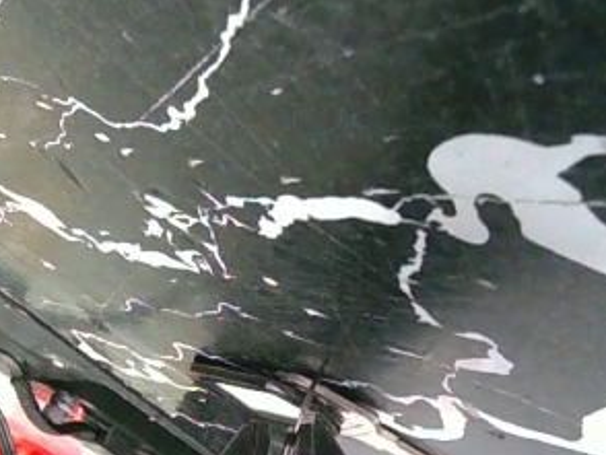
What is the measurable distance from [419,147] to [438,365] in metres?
0.05

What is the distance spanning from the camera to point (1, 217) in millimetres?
164

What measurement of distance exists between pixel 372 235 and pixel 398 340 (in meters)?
0.03

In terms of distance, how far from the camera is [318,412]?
0.16 m

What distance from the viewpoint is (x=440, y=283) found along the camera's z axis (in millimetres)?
95

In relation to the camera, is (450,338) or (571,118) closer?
(571,118)

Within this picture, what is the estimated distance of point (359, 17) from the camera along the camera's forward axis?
66 mm

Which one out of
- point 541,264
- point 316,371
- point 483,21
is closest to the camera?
point 483,21

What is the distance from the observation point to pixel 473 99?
0.07 metres

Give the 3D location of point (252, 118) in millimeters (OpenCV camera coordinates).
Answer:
(-5, -11, 86)

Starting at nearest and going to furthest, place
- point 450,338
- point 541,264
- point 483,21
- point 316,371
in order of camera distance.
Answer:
point 483,21
point 541,264
point 450,338
point 316,371

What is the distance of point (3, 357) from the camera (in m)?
0.31

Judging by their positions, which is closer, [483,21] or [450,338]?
[483,21]

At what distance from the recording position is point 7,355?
31.2cm

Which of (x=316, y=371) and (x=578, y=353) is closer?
(x=578, y=353)

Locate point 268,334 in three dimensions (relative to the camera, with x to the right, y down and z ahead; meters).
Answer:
(-0.006, 0.019, 0.142)

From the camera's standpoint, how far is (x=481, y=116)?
69 millimetres

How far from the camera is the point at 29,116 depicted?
0.375 ft

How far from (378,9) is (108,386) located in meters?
0.25

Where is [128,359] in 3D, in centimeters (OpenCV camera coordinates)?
(-4.7, 3.6, 21.7)

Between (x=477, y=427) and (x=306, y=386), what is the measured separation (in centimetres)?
3.6

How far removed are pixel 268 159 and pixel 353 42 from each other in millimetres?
25

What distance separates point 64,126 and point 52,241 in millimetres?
54
